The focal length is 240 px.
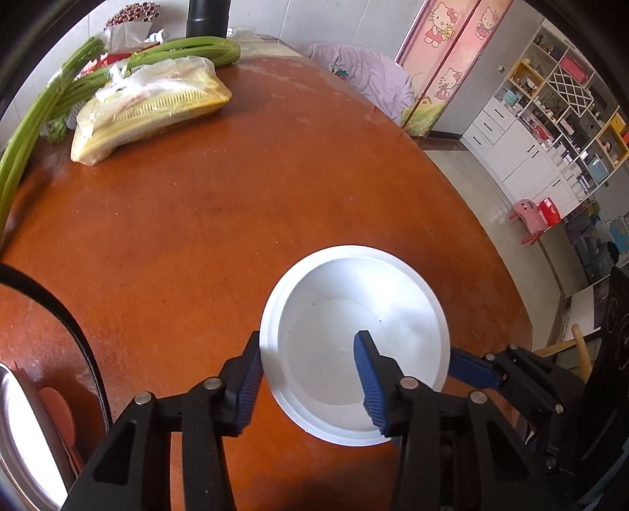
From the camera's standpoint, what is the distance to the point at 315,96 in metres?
0.32

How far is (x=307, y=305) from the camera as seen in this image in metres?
0.15

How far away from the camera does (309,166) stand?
9.28 inches

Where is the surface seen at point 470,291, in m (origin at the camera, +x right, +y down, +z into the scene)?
(0.172, 0.018, 0.221)

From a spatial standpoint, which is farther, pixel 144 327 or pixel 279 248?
pixel 279 248

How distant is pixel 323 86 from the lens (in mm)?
349

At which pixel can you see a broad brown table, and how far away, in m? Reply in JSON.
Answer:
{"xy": [197, 235], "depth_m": 0.176}

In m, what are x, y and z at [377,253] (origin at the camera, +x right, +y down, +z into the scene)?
(0.039, -0.013, 0.141)

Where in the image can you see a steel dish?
(19, 452)

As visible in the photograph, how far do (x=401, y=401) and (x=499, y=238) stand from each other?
2266mm

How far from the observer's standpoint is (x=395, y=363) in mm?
93

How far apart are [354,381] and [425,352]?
0.157 feet

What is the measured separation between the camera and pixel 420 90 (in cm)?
127.2

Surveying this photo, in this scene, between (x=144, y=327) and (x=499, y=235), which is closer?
(x=144, y=327)

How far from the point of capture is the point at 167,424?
6.3cm

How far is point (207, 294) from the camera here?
0.16 metres

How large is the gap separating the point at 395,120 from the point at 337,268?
1.16 m

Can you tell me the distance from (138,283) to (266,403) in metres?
0.13

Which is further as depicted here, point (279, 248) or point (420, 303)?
point (279, 248)
